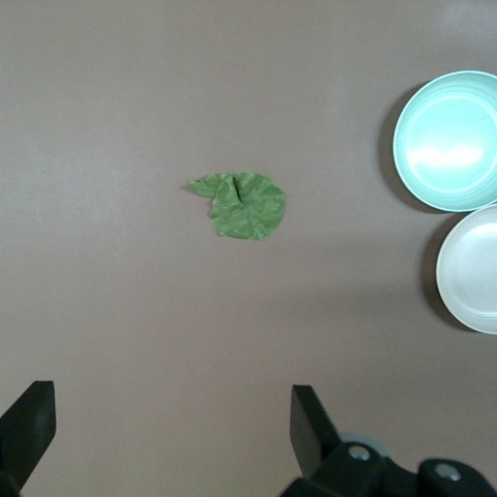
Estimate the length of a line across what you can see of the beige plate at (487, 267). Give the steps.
Physical size ≈ 18.6 cm
Edge pixels: (481, 209), (481, 331)
Size in the image = 331 − 209 = 122 px
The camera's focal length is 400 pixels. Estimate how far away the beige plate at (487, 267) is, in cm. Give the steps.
Depth = focal length × physical size ÷ size in the image = 400 × 18.6 ÷ 122 = 61.0 cm
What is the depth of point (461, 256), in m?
0.61
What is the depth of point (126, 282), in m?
0.64
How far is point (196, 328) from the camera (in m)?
0.64
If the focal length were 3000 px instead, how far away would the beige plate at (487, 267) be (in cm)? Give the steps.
Depth = focal length × physical size ÷ size in the image = 3000 × 18.6 ÷ 122 = 457.4 cm
